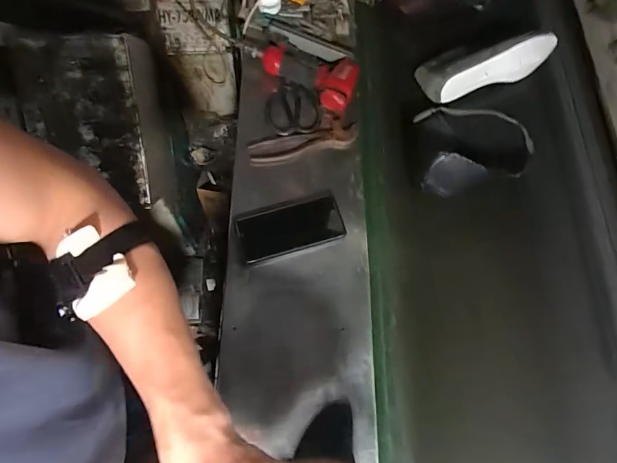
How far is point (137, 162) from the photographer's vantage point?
35.01 inches

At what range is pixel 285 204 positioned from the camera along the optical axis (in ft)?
2.240

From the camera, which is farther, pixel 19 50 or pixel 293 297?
pixel 19 50

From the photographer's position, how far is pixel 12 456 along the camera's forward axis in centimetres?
27.0

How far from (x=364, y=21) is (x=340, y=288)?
0.770 meters

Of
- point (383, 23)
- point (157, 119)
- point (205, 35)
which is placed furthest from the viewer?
point (157, 119)

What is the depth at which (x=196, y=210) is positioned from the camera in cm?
142.6

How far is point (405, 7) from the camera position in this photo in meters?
1.007

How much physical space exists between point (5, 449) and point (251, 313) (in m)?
0.385

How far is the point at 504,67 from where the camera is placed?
32.87 inches

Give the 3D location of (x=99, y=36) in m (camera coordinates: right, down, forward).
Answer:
(-0.446, -0.414, 0.861)

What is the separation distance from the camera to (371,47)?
1.179 m

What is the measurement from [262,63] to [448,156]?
423mm

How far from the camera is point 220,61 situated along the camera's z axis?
1233 millimetres

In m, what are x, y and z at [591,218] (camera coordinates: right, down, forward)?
(0.546, -0.024, 0.836)

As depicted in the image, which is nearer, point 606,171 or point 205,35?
point 606,171

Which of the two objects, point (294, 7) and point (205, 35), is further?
point (205, 35)

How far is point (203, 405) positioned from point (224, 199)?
3.463 feet

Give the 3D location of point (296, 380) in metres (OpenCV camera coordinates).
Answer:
(-0.018, 0.214, 0.596)

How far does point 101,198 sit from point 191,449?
0.693 feet

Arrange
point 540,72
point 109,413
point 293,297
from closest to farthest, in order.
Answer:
point 109,413 < point 293,297 < point 540,72

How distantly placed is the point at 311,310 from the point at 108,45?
27.50 inches

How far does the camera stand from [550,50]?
85.4cm
